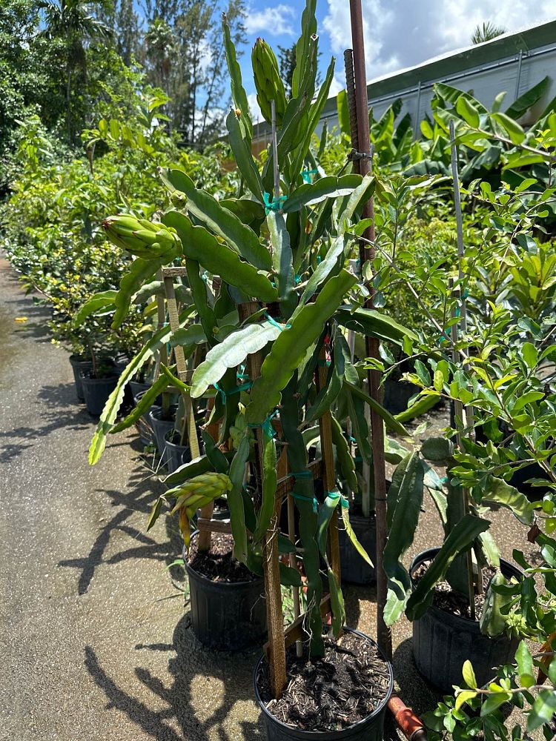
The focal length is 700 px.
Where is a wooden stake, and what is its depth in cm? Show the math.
Pixel: (267, 545)
Endpoints: (250, 301), (279, 696)
Apparent size = sqrt((279 - 250)^2 + (696 - 301)^2) = 396 px
Real size ≈ 83.7 cm
Depth = focal length * real size / apparent size = 700 * 83.7 / 396 = 148.0 cm
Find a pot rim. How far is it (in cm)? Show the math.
Pixel: (348, 727)
Endpoints: (265, 713), (392, 679)
Apparent size = sqrt((392 - 265)^2 + (713 - 679)^2) = 131 px
Real size ≈ 26.8 cm
Depth = focal length * real size / apparent size = 700 * 26.8 / 131 = 143.2 cm
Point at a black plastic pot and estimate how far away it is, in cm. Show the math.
Pixel: (457, 642)
Endpoints: (438, 548), (460, 683)
Apparent size = sqrt((460 - 438)^2 + (683 - 548)^2) = 137 px
Real size ≈ 32.9 cm
Depth = focal length * real size / apparent size = 700 * 32.9 / 137 = 168.1 cm
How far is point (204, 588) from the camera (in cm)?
185.5
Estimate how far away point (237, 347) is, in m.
1.249
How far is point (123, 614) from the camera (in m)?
2.089
